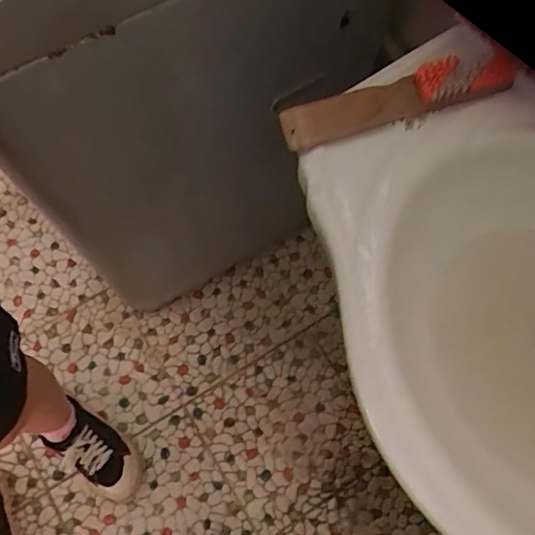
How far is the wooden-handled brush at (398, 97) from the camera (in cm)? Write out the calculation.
Opposite edges: (282, 132), (512, 62)
Physical size across the view ~ 20.3 cm
Apparent size = sqrt((512 - 282)**2 + (132 - 62)**2) = 240 px
Focal length ~ 550 px
Distance from the camera = focal length * physical size / apparent size = 550 * 20.3 / 240 = 46.5 cm
